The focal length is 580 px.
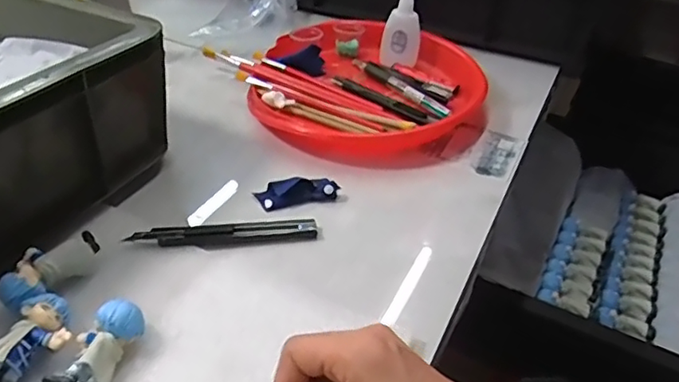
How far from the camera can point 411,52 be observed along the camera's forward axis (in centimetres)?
66.2

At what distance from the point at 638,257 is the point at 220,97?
561mm

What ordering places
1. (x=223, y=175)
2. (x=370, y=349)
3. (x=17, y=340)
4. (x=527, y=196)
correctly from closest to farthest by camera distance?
(x=370, y=349) → (x=17, y=340) → (x=223, y=175) → (x=527, y=196)

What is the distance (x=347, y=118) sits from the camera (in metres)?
0.572

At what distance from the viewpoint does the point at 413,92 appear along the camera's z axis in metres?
0.593

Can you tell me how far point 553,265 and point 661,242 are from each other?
187mm

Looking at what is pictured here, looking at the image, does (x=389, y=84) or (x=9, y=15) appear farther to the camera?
(x=389, y=84)

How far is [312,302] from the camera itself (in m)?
0.403

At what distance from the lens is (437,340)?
382 mm

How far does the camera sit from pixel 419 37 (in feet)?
2.180

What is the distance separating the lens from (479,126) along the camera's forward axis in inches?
22.95

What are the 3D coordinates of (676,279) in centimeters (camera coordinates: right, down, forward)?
(41.5, 10.9, 71.0)

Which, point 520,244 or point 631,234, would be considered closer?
point 520,244

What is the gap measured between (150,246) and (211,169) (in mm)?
110

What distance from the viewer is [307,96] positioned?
585 mm

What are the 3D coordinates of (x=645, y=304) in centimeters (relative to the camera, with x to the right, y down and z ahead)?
(35.9, 13.2, 67.8)

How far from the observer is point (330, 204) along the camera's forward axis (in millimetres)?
476

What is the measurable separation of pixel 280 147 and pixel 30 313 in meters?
0.261

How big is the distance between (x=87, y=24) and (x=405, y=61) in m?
0.341

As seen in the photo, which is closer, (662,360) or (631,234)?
(662,360)

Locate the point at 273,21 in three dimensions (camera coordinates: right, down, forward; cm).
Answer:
(-8.7, -22.5, 75.1)

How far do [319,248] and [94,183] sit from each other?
18.1 cm

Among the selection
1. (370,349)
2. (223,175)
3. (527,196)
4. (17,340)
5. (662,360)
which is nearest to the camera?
(370,349)
